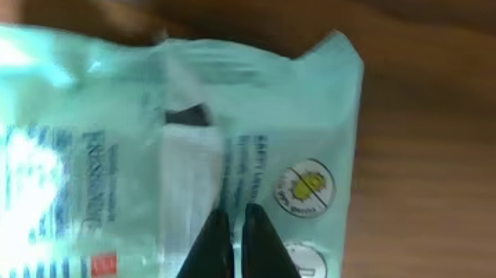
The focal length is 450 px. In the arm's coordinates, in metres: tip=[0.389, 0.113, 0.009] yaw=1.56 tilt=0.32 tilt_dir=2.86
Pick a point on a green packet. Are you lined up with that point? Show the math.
Green packet: pixel (129, 139)
Going straight down, the gripper lands at: (218, 207)
Offset right in the picture ≈ -0.020 m
Offset up in the picture ≈ 0.021 m
Picture right, in the arm's axes = (cos(yaw), sin(yaw)) = (cos(1.56), sin(1.56)) = (0.011, 1.000)
Picture up, in the arm's axes = (-sin(yaw), cos(yaw)) = (-1.000, 0.011)
Move = offset right × picture right + offset up × picture up = -0.020 × (0.011, 1.000) + 0.021 × (-1.000, 0.011) = (-0.021, -0.020) m
Goal = tip + move = (0.389, 0.113) + (-0.021, -0.020) = (0.368, 0.093) m
Length of the move = √((-0.021)² + (-0.020)²) = 0.029 m
Lined up (within 0.02 m)? 0.029 ≥ 0.02, so no
